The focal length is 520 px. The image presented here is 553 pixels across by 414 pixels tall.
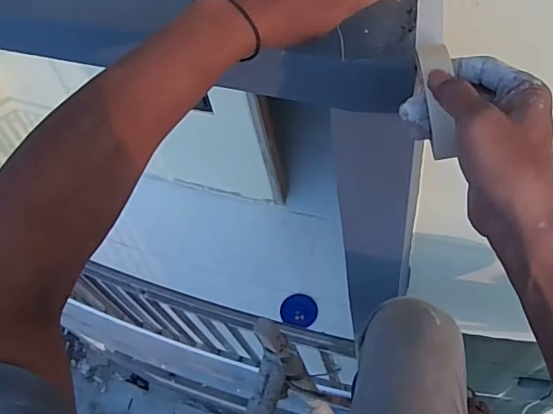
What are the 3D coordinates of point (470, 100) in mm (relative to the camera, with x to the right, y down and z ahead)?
(115, -63, 292)

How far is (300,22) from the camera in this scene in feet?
1.234

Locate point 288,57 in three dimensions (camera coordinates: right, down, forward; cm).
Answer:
(0.9, -13.0, 44.6)

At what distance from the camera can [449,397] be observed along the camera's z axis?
1.727ft

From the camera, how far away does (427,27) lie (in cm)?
39.3

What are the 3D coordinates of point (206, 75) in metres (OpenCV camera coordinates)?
(-0.050, -0.089, 0.350)

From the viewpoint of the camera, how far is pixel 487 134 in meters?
0.277

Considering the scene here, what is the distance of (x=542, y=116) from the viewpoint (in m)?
0.283

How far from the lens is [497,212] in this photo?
291mm

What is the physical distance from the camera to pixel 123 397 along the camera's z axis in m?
7.628

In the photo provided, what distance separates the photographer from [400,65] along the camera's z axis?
401 millimetres

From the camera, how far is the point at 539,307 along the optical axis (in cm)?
29.9
